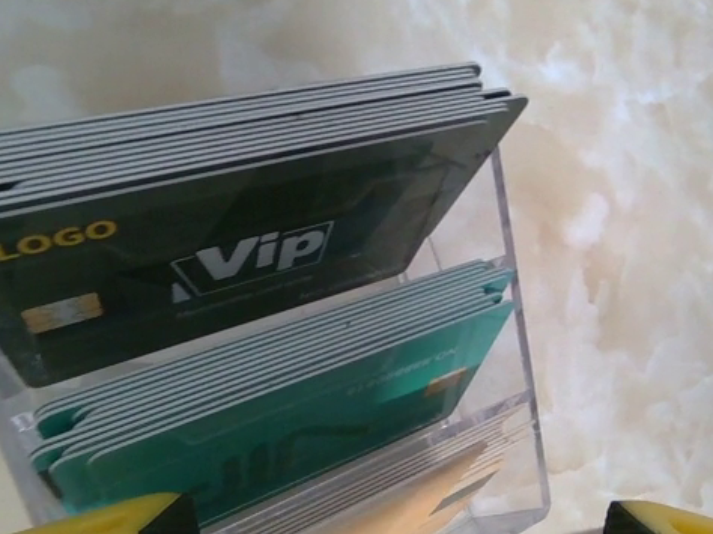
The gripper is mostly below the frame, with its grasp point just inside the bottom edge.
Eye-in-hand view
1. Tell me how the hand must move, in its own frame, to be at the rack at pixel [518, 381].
4.0 cm to the right, 3.9 cm down, 10.3 cm forward
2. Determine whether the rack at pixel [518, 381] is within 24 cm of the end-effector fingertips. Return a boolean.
True
